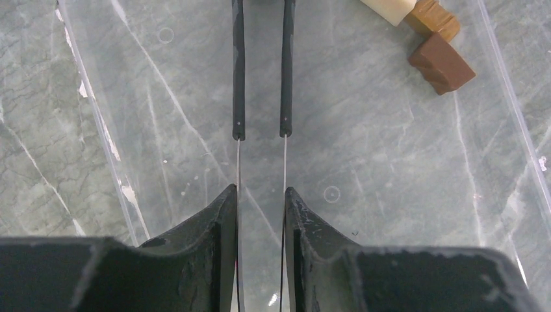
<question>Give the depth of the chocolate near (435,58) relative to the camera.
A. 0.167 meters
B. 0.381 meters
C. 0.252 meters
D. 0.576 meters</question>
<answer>A</answer>
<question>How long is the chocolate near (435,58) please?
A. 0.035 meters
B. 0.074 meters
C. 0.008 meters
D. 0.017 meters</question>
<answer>A</answer>
